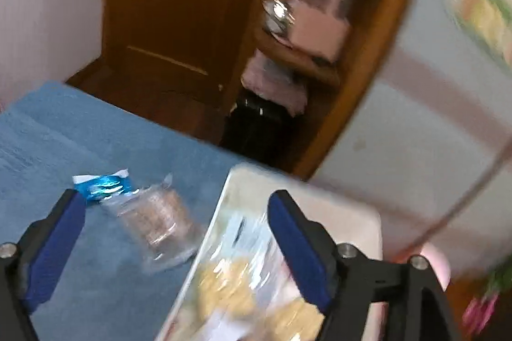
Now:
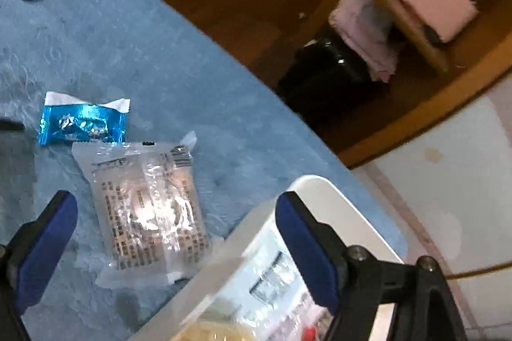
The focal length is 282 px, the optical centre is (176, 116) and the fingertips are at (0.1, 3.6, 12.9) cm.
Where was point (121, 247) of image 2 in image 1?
[151, 246]
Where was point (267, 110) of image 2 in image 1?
[207, 155]
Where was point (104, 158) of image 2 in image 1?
[123, 202]
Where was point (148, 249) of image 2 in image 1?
[167, 242]
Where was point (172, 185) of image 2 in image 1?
[167, 204]
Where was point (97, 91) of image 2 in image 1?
[104, 170]
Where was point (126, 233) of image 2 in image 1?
[150, 238]
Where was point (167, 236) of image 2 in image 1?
[174, 232]
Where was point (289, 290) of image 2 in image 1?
[259, 238]
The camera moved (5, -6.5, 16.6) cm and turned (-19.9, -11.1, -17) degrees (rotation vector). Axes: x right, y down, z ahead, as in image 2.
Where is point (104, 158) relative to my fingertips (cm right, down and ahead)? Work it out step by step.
Same point in image 1: (123, 202)
Lens distortion: small
Without the rotation = (123, 202) rotated by (19.9, 11.1, 17) degrees = (172, 92)
Parallax in x = 172 - 104 = 68 px
Pixels from centre = 172 - 176 = -4 px
Depth = (focal length × move right - pixels from centre × move ahead) / parallax = (282 × 5 - (-4) × 16.6) / 68 = (1410 - (-66.4)) / 68 = 1476.4 / 68 = 21.7 cm
Right of the camera = (x - centre x) × depth / focal length = (104 - 176) × 21.7 / 282 = -5.5 cm
Down from the camera = (y - centre y) × depth / focal length = (158 - 116) × 21.7 / 282 = 3.2 cm
Offset = (right, down, depth) - fingertips = (-5.5, 3.2, 21.7) - (0.1, 3.6, 12.9) = (-5.6, -0.4, 8.8) cm
Would closing now pinch that exact spot? no
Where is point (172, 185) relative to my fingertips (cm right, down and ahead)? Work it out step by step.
Same point in image 1: (167, 204)
Lens distortion: small
Without the rotation = (167, 204) rotated by (19.9, 11.1, 17) degrees = (211, 106)
Parallax in y = 106 - 185 = -79 px
Pixels from centre = 106 - 116 = -10 px
Depth = (focal length × move down - pixels from centre × move ahead) / parallax = (282 × (-6.5) - (-10) × 16.6) / (-79) = (-1833 - (-166)) / (-79) = -1667 / (-79) = 21.1 cm
Right of the camera ≈ -0.3 cm
Down from the camera ≈ 5.3 cm
Offset = (right, down, depth) - fingertips = (-0.3, 5.3, 21.1) - (0.1, 3.6, 12.9) = (-0.4, 1.7, 8.2) cm
Would closing now pinch that exact spot? no
